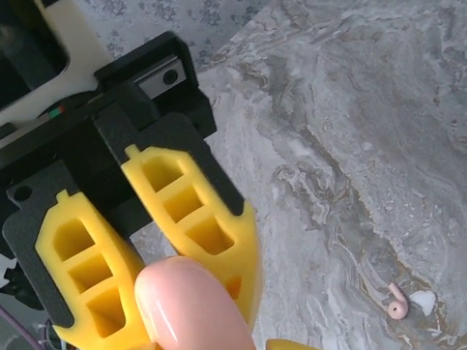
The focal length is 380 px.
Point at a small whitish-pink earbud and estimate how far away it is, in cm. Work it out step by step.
Location: (397, 307)
Edge pixels: (397, 319), (399, 287)
Span in pixels = √((399 − 397)² + (319 − 287)²) = 32 px
Physical span ≈ 2.9 cm
Depth = focal length × physical span ÷ span in pixels = 380 × 2.9 ÷ 32 = 34.4 cm
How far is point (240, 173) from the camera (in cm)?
50.9
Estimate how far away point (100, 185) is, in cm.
15.0
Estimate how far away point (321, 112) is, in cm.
47.9
